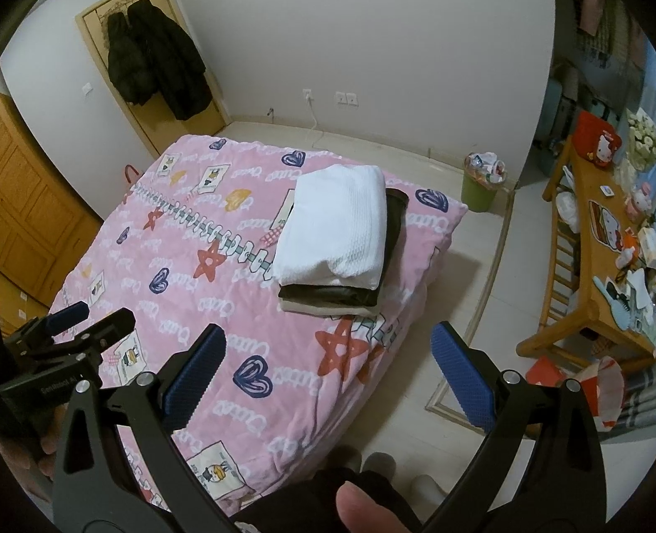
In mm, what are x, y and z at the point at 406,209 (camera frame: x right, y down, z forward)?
(236, -170, 735)

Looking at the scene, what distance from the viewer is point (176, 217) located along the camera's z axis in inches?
36.18

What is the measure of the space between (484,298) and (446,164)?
995 millimetres

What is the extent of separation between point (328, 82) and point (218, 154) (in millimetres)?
977

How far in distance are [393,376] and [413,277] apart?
1.723ft

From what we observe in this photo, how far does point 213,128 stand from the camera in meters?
2.324

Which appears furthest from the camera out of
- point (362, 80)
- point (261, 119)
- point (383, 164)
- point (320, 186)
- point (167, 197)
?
point (261, 119)

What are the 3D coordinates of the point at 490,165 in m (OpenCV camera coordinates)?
(0.811, -0.492, 1.026)

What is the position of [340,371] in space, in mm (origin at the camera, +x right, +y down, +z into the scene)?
(28, 242, 558)

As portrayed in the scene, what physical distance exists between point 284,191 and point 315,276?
415mm

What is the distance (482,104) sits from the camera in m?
1.018

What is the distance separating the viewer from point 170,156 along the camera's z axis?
1219 millimetres

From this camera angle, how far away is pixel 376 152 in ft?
5.647

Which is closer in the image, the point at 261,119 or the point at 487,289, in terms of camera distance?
the point at 487,289

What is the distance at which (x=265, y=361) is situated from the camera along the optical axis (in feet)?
1.915

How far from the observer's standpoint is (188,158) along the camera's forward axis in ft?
3.716

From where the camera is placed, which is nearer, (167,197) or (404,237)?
(404,237)

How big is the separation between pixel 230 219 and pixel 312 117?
1.438m

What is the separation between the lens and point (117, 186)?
5.612ft

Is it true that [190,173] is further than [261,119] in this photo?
No

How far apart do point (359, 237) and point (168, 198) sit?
96.7 cm

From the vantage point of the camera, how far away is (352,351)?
58.0 centimetres

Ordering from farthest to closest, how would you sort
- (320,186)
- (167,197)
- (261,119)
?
(261,119)
(167,197)
(320,186)
